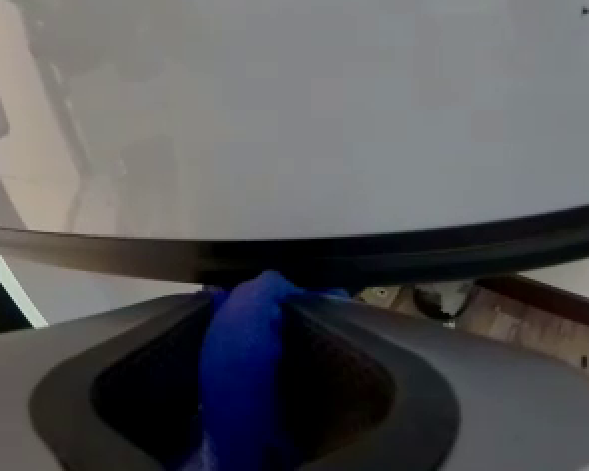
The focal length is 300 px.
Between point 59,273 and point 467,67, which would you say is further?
point 59,273

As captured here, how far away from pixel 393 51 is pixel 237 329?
0.303 ft

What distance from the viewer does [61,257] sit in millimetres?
119

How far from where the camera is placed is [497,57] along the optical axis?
50mm

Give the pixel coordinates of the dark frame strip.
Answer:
(467, 237)

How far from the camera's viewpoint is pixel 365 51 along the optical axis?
2.11 inches

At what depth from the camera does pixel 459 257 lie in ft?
0.350

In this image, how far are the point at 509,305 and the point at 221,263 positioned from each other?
1.115m

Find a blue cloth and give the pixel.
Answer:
(243, 401)

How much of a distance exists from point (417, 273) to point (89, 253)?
126mm

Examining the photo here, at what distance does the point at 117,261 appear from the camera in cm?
11.0

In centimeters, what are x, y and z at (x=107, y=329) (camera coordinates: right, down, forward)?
(-5.1, 3.0, 7.9)

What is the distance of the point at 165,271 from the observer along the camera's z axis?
118 millimetres

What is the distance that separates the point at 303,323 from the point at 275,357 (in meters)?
0.016

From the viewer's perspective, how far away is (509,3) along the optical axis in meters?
0.043

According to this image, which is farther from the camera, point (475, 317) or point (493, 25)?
point (475, 317)

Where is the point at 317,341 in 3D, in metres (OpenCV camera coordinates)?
(0.007, 0.032, 0.095)

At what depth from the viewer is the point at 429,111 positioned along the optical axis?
6.0 cm
